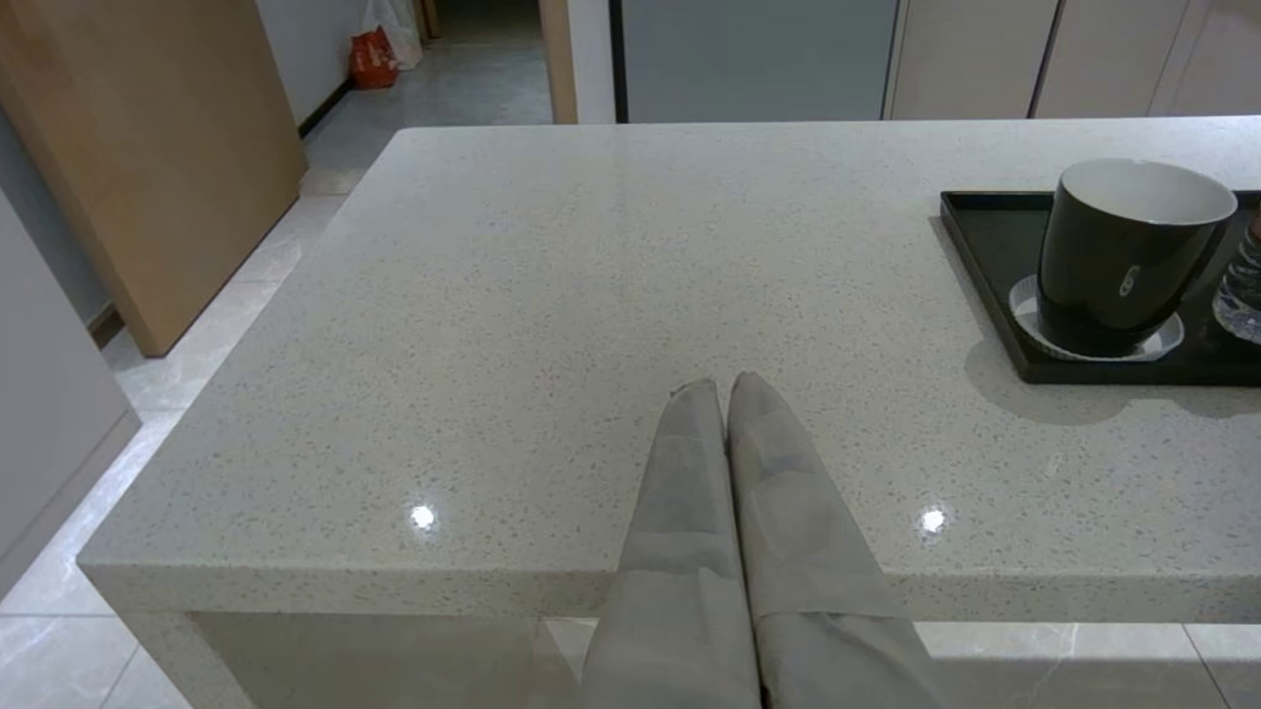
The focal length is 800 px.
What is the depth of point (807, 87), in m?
1.797
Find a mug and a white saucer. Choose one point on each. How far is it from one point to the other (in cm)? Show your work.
Mug: at (1141, 212), depth ≈ 45.6 cm
White saucer: at (1163, 341), depth ≈ 49.2 cm
Difference across the image ≈ 7.8 cm
Depth difference = 49.2 − 45.6 = 3.6 cm
Distance = √(difference across the image² + depth difference²) = √(7.8² + 3.6²) = 8.6 cm
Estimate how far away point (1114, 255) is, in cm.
44.9
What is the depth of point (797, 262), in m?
0.606
